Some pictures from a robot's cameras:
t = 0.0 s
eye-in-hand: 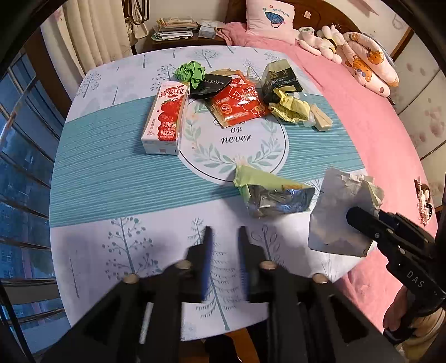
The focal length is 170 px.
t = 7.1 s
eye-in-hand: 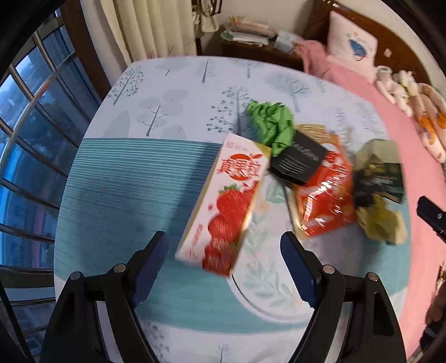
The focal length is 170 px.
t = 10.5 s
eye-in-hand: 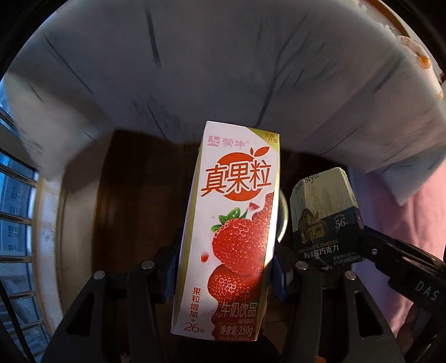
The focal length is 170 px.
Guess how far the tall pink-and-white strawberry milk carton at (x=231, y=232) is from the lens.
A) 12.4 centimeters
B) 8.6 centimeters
B
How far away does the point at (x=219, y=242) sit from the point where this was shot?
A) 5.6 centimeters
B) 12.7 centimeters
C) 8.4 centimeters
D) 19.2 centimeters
C
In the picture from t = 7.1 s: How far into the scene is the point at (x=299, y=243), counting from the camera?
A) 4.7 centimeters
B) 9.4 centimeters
B
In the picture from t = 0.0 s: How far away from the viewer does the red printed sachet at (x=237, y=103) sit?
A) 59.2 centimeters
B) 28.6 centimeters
B
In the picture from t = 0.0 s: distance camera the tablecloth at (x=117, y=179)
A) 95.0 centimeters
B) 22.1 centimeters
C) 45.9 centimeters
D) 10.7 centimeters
B
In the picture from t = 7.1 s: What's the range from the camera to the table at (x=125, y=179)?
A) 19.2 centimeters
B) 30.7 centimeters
A
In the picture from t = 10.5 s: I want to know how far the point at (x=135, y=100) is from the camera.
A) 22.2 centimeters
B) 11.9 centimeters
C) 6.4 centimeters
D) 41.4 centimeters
B
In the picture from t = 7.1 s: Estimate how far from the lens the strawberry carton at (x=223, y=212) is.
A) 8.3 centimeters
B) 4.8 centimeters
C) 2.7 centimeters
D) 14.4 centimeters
D
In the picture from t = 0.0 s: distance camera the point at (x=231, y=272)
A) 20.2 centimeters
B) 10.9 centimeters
A
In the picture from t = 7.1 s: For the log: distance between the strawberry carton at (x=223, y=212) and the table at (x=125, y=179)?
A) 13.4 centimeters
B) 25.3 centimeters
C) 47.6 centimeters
A
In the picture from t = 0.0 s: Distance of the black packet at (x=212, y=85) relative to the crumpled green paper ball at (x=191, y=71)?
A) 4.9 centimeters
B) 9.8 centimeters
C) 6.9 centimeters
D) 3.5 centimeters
A
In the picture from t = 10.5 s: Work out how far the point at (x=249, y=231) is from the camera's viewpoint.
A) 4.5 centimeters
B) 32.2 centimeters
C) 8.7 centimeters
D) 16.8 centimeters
C
